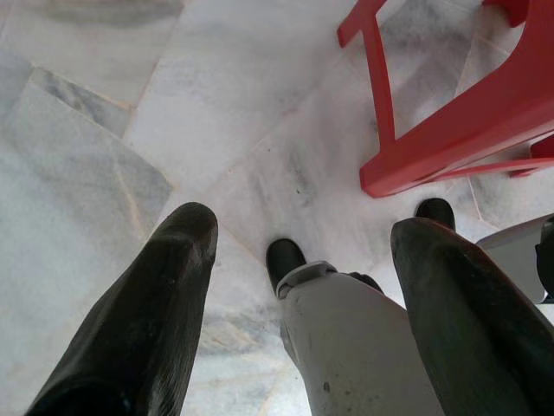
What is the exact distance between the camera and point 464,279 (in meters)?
0.07

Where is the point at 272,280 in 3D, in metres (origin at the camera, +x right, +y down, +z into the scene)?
(-0.007, 0.123, 0.613)

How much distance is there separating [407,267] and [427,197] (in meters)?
0.61

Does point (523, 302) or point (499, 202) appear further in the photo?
point (499, 202)

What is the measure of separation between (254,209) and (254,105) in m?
0.19

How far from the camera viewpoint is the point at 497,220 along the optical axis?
26.03 inches

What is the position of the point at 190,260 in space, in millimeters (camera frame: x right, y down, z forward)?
(-18, 11, 74)

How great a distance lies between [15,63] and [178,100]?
0.30m

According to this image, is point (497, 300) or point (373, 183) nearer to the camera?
point (497, 300)

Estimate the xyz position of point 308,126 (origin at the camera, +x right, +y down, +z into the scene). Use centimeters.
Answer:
(6.0, -15.3, 65.2)

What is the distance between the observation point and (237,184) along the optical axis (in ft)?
2.11

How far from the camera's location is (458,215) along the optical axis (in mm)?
657

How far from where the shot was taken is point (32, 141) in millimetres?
638

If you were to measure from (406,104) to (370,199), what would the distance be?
194 millimetres

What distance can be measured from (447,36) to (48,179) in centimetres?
79.5

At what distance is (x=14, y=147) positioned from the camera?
637 mm

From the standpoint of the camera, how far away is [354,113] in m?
0.65

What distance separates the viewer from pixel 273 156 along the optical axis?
0.65 meters

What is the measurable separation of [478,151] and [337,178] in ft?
0.98

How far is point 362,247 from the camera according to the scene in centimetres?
64.6
